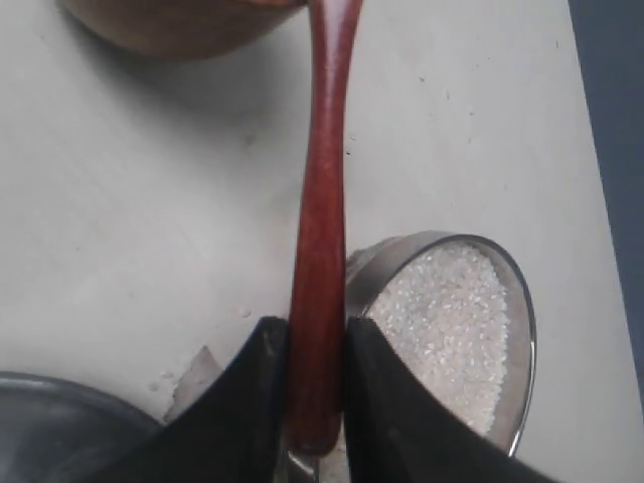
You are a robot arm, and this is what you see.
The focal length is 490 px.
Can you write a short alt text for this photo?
Dark gripper fingers at a reddish-brown handle above a pale surface, with a metal container of white grains nearby.
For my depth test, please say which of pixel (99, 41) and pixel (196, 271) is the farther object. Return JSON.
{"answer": "pixel (196, 271)"}
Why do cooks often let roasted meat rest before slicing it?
Resting helps the meat keep more of its juices when it is cut.
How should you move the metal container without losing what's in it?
Keep it upright and move slowly.
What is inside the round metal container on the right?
White grains that look like rice or coarse salt are in the metal container.
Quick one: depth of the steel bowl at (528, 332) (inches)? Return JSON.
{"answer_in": 9.5}
